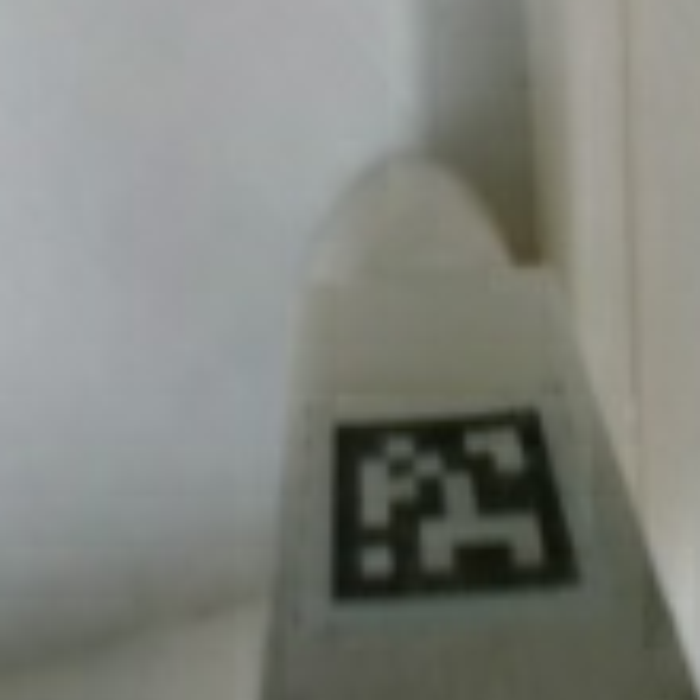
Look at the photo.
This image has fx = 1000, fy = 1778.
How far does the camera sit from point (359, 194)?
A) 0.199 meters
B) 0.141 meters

B) 0.141 meters

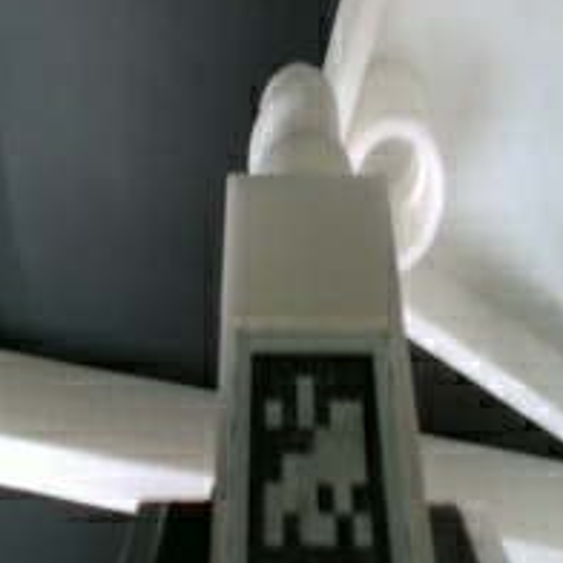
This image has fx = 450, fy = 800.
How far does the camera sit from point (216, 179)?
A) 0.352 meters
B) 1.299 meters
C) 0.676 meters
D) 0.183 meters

D) 0.183 meters

